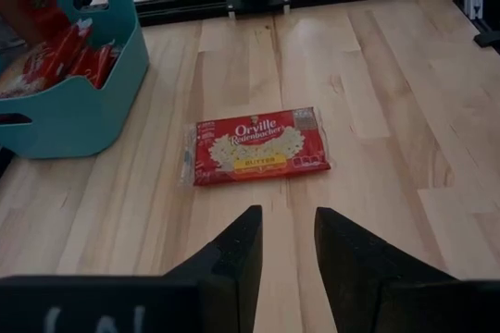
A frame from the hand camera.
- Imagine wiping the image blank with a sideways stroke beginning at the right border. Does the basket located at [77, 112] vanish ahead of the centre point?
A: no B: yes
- A: no
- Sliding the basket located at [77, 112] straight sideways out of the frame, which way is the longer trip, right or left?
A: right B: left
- A: right
